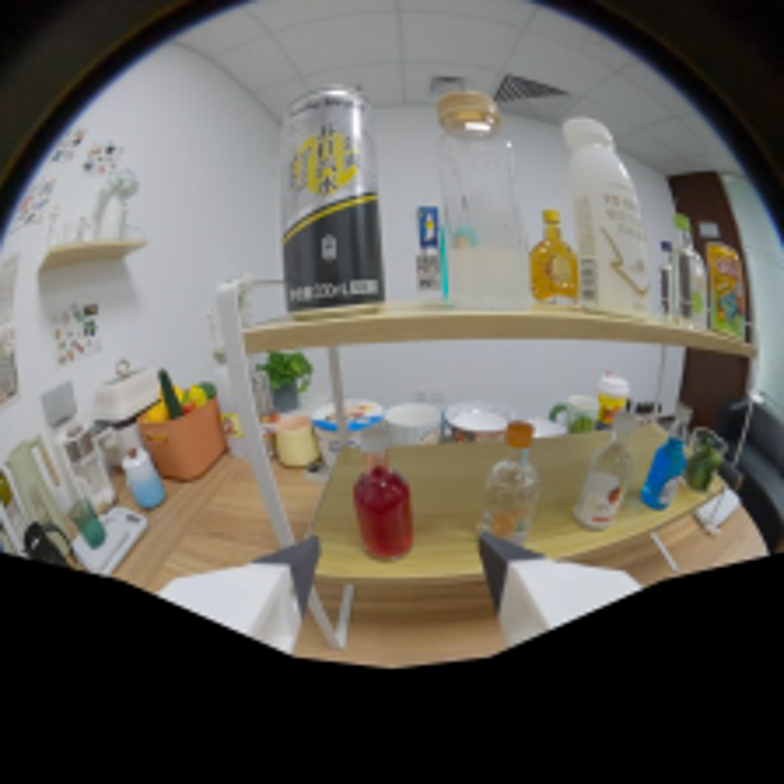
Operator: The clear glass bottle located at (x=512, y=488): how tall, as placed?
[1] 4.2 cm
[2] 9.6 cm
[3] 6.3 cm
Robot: 2
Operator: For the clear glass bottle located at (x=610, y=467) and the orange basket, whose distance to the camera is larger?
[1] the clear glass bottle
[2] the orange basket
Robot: 2
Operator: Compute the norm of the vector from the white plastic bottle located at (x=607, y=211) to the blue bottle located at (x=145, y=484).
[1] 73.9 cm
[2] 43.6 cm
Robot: 1
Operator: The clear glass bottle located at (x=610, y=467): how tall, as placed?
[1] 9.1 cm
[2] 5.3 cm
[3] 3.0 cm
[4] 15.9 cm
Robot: 1
